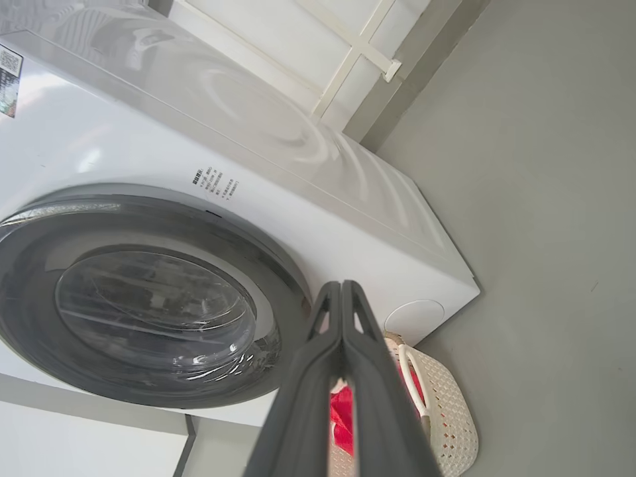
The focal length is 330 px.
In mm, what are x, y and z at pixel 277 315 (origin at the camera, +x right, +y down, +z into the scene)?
(-64, 121, 507)

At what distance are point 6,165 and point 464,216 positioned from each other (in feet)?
2.471

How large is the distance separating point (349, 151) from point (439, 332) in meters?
0.442

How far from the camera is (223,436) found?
145.8 cm

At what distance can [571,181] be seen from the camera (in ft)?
1.710

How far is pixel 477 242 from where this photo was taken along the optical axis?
643 mm

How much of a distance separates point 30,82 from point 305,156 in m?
0.346

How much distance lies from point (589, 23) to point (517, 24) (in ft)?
0.795

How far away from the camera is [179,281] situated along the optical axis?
533mm

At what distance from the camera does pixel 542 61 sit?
0.694 m

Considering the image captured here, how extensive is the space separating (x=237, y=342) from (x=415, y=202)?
49.0cm

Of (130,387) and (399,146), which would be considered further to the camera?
(399,146)

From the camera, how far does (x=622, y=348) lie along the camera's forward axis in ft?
1.191

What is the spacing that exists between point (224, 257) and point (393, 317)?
31.5 cm

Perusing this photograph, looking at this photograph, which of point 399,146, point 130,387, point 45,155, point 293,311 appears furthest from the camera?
point 399,146

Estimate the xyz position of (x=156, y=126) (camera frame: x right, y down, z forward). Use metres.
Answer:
(-0.177, -0.121, 0.367)

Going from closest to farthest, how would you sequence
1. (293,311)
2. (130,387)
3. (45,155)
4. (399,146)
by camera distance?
(45,155) < (293,311) < (130,387) < (399,146)

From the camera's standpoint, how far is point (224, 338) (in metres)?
0.627

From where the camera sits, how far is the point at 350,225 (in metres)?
0.451

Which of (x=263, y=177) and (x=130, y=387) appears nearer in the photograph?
(x=263, y=177)

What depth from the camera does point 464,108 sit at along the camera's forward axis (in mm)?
879

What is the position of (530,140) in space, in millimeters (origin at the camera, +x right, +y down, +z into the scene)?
(419, -195, 636)

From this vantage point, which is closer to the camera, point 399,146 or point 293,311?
point 293,311
